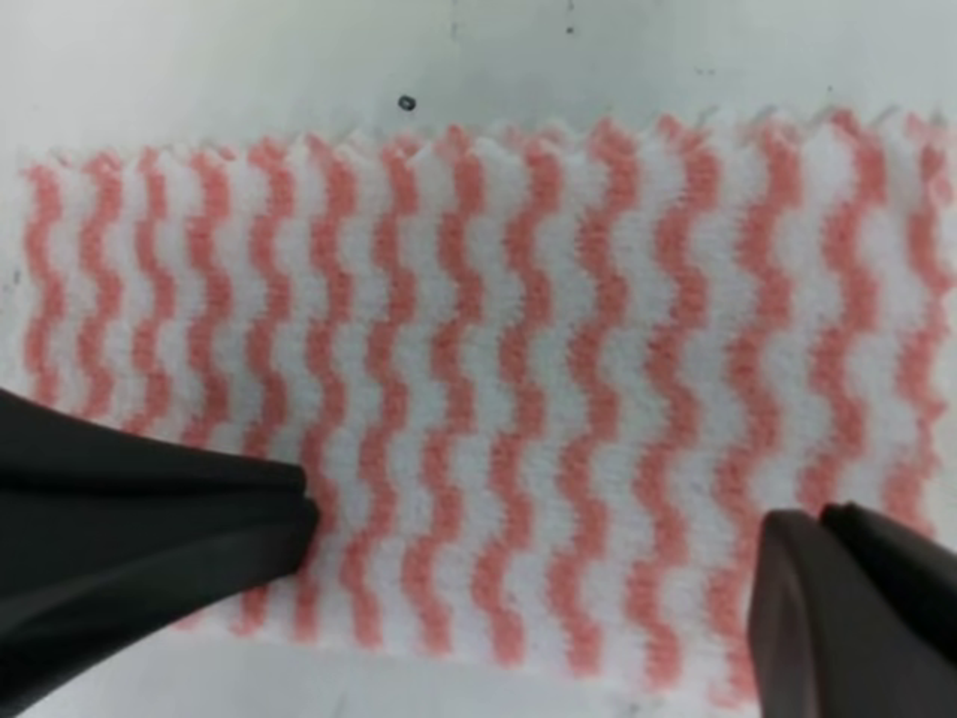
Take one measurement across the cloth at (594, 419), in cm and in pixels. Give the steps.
True span ≈ 15.3 cm
Edges: (155, 435), (942, 408)
Span in pixels = √((942 − 155)² + (435 − 408)²) = 787 px
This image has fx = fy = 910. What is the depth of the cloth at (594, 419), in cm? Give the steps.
Distance from the camera = focal length × true span ÷ span in pixels = 910 × 15.3 ÷ 787 = 17.7 cm
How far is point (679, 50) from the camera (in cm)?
17.5
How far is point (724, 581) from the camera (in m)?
0.165
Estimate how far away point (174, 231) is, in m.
0.197
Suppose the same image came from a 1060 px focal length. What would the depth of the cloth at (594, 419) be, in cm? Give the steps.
Distance from the camera = focal length × true span ÷ span in pixels = 1060 × 15.3 ÷ 787 = 20.6 cm
